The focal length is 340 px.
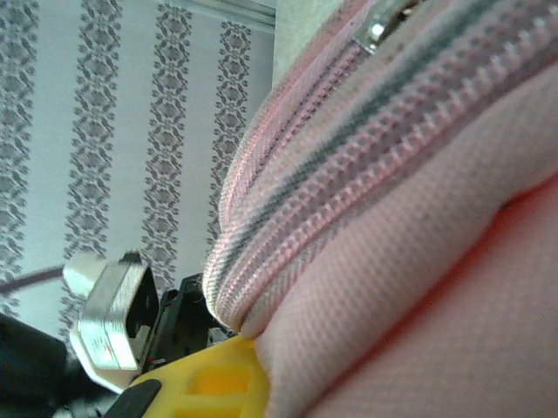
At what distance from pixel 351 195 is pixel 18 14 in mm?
801

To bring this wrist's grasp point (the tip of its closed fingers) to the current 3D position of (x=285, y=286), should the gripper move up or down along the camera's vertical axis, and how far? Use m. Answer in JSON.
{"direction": "up", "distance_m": 0.021}

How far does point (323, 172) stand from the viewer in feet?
0.207

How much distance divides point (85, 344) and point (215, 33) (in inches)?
28.73

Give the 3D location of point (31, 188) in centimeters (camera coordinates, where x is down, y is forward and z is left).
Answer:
(-4.4, 61.3, 44.7)

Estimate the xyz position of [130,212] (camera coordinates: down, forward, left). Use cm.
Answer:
(0.0, 68.0, 29.6)

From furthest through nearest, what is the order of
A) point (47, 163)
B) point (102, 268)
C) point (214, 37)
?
point (214, 37) → point (47, 163) → point (102, 268)

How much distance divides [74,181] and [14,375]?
52.6 centimetres

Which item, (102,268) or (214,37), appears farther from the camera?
(214,37)

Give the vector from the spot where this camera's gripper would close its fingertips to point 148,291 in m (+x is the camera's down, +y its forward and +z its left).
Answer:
(0.012, 0.112, 0.079)

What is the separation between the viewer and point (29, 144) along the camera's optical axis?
2.004 ft

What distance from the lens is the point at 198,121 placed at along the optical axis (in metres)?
0.733

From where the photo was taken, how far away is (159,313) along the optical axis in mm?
237

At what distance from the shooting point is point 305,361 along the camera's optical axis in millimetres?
57

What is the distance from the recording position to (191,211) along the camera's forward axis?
72.7 cm

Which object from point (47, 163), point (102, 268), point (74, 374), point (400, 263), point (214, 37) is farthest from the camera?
point (214, 37)

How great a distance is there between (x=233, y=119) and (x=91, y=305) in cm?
64.5

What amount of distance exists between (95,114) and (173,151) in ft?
0.515

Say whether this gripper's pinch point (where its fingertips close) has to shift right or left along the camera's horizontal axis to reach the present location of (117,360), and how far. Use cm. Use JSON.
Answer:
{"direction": "left", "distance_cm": 9.3}

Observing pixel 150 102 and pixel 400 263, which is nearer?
pixel 400 263

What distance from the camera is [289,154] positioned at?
0.220 feet

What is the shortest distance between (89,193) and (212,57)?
38.4cm

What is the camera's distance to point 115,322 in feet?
0.560

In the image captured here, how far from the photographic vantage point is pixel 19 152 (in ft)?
1.987

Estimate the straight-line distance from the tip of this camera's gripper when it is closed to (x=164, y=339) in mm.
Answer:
150

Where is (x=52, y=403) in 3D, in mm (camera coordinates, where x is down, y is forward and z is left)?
(120, 213, 142)

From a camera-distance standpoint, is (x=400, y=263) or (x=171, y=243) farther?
(x=171, y=243)
